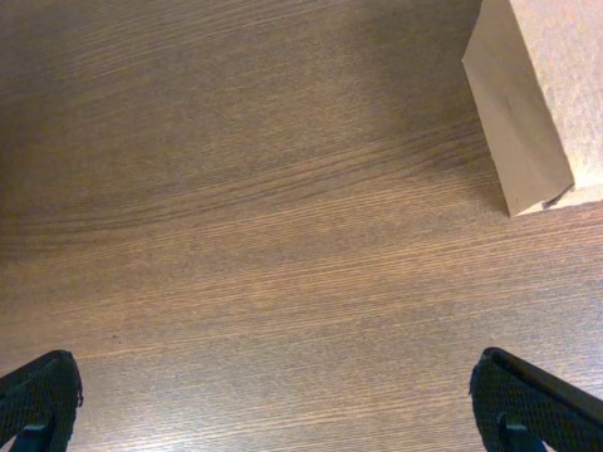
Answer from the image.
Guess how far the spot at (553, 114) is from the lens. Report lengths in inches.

8.4

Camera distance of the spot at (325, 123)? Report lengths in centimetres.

34.4

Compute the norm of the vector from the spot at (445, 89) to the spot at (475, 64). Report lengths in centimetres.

3.0

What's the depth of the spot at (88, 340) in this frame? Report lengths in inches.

13.7

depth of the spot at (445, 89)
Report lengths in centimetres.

33.1

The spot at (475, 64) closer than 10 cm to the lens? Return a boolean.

false

